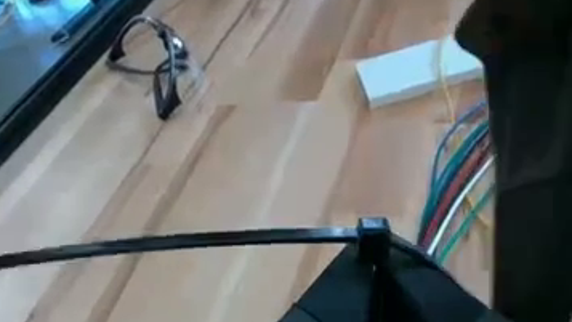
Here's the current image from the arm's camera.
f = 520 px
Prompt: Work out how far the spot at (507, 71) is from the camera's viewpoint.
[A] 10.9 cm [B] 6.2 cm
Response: A

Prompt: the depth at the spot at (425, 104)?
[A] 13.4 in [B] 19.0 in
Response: A

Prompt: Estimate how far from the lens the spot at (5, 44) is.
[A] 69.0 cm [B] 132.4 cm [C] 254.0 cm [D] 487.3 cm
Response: C

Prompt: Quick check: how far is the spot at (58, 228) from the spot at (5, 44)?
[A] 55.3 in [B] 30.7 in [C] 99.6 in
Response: C

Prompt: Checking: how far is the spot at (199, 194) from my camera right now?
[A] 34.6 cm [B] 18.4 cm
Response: A

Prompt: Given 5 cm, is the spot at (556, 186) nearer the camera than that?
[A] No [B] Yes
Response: A

